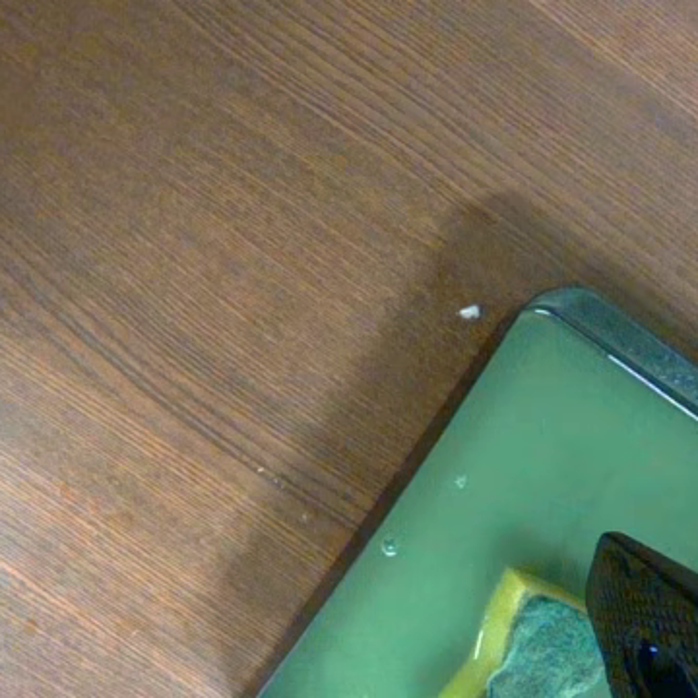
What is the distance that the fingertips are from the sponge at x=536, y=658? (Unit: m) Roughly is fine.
0.24
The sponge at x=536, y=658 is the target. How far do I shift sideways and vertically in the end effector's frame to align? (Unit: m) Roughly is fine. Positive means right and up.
0.11, -0.18
